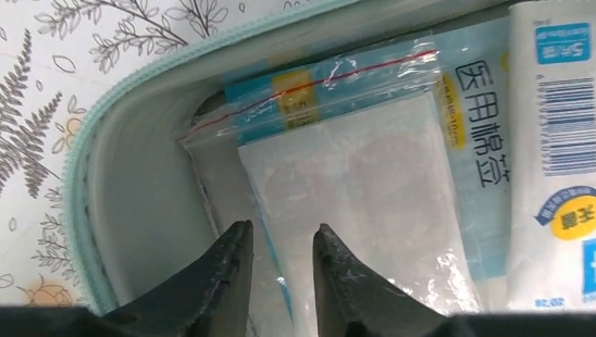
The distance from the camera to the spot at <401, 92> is 15.4 centimetres.
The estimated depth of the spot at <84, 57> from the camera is 19.0 centimetres.
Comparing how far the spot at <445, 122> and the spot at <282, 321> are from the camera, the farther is the spot at <282, 321>.
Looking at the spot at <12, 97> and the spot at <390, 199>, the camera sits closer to the spot at <390, 199>.
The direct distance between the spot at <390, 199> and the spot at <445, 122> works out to 3.2 centimetres.
